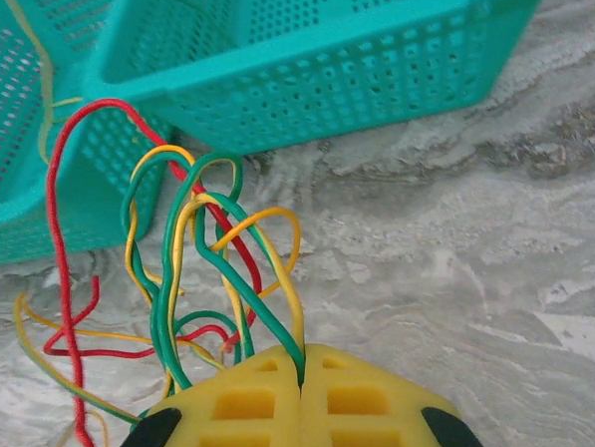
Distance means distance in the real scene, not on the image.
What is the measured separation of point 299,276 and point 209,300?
0.063 m

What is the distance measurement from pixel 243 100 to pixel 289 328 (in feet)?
0.438

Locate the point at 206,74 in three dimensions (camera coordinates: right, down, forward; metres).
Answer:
(-0.043, -0.070, 0.182)

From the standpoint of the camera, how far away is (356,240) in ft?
0.780

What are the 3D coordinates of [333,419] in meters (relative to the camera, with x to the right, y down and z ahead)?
(0.006, 0.031, 0.062)

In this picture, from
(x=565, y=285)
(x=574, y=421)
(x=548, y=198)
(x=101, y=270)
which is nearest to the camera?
(x=574, y=421)

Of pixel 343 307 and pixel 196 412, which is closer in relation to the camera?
pixel 196 412

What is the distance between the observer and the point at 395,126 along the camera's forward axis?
267 millimetres

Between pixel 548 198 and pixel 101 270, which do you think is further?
pixel 101 270

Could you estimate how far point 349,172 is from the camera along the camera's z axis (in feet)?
0.864

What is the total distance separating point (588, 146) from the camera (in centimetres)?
21.3

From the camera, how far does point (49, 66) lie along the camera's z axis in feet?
1.531

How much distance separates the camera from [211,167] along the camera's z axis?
1.031 ft

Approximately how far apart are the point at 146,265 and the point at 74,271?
74 mm

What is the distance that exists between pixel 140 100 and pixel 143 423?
0.178 metres

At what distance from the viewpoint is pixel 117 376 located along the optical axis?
0.254 meters

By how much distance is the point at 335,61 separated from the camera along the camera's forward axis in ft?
0.617

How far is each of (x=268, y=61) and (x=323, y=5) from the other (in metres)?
0.224

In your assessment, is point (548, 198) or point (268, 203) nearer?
point (548, 198)

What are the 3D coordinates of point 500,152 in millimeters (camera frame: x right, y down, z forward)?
(121, -42, 230)

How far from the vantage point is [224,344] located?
0.213 metres

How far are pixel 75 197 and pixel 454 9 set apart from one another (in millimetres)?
214

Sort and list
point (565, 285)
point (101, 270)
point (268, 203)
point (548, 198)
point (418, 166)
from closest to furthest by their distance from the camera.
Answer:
point (565, 285), point (548, 198), point (418, 166), point (268, 203), point (101, 270)
